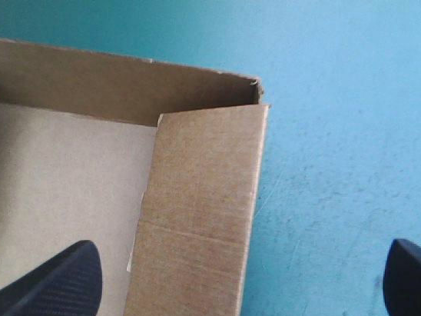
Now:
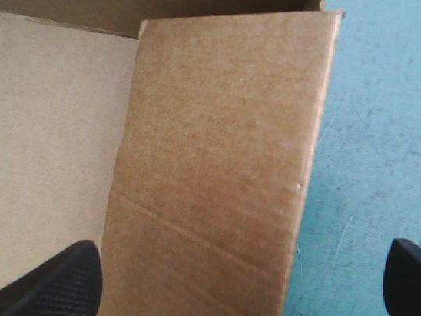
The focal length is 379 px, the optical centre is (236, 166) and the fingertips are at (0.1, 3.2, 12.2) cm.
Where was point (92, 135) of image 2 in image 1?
[116, 192]
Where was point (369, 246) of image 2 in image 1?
[312, 260]
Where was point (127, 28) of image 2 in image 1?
[143, 119]
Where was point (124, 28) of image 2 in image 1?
[140, 120]
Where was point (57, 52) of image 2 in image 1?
[92, 137]
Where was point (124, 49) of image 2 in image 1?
[139, 133]
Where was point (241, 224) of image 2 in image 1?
[222, 220]
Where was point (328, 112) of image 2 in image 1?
[277, 168]
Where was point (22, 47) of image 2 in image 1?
[67, 134]
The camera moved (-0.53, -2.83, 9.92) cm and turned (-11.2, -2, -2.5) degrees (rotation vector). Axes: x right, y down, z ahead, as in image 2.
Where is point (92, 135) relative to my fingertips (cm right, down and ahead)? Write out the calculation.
Match in image 1: (116, 192)
Lens distortion: small
With the camera's turn undone = (116, 192) rotated by (11.2, 2, 2.5) degrees = (130, 113)
Parallax in x = 130 - 92 = 38 px
Pixels from centre = 130 - 236 = -106 px
Depth = (focal length * move right - pixels from centre * move ahead) / parallax = (379 * (-0.53) - (-106) * 9.92) / 38 = (-200.87 - (-1051.52)) / 38 = 850.65 / 38 = 22.4 cm
Right of the camera = (x - centre x) * depth / focal length = (92 - 236) * 22.4 / 379 = -8.5 cm
Down from the camera = (y - centre y) * depth / focal length = (135 - 166) * 22.4 / 379 = -1.8 cm
Offset = (right, down, depth) - fingertips = (-8.5, -1.8, 22.4) - (0.1, 3.2, 12.2) = (-8.6, -5.0, 10.2) cm
Between the fingers? no
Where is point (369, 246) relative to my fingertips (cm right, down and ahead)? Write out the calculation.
Match in image 1: (312, 260)
Lens distortion: small
With the camera's turn undone = (312, 260) rotated by (11.2, 2, 2.5) degrees = (321, 188)
Parallax in y = 188 - 246 = -58 px
Pixels from centre = 188 - 166 = 22 px
Depth = (focal length * move down - pixels from centre * move ahead) / parallax = (379 * (-2.83) - 22 * 9.92) / (-58) = (-1072.57 - 218.24) / (-58) = -1290.81 / (-58) = 22.3 cm
Right of the camera = (x - centre x) * depth / focal length = (369 - 236) * 22.3 / 379 = 7.8 cm
Down from the camera = (y - centre y) * depth / focal length = (246 - 166) * 22.3 / 379 = 4.7 cm
Offset = (right, down, depth) - fingertips = (7.8, 4.7, 22.3) - (0.1, 3.2, 12.2) = (7.7, 1.5, 10.1) cm
Between the fingers? no
